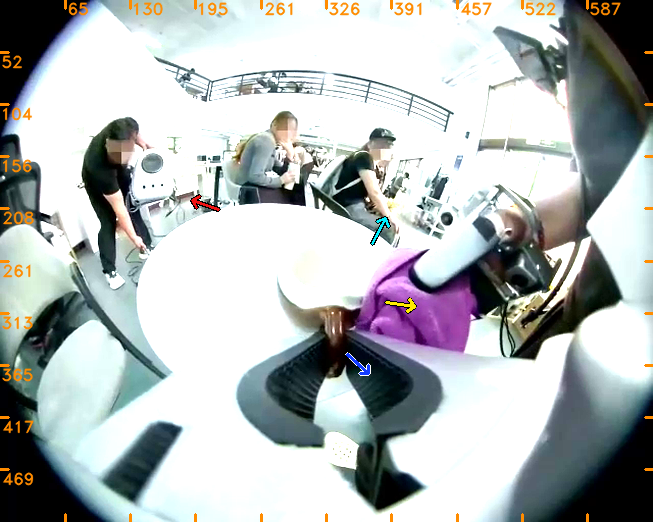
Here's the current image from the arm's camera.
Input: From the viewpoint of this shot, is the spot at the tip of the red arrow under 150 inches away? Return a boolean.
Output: true
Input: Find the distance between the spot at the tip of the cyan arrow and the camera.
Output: Estimated at 45.4 inches.
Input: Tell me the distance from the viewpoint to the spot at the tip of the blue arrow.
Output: Approximately 2.5 inches.
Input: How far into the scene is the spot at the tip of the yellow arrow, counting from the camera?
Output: 3.7 inches from the camera.
